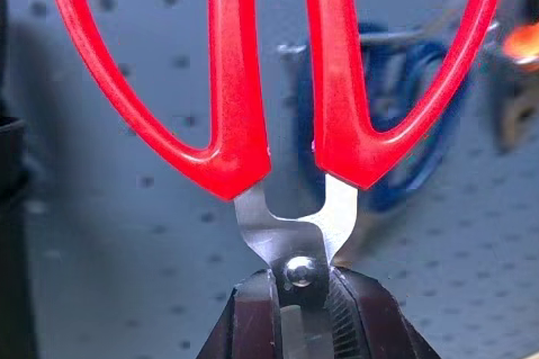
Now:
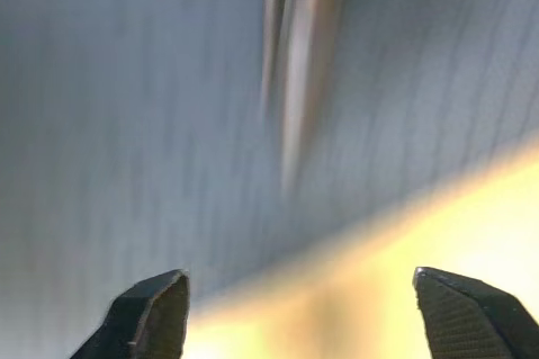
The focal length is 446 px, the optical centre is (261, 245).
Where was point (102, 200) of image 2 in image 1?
out of view
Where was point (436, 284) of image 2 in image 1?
on the gripper
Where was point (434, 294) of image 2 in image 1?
on the gripper
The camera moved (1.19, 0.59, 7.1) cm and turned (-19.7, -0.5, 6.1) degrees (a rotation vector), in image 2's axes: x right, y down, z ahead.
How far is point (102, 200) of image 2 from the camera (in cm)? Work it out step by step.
In image 1: out of view, so can't triangulate
Depth: about 20.3 cm
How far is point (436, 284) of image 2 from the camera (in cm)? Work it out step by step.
In image 1: it moves with the camera, so can't triangulate
Depth: about 9.5 cm
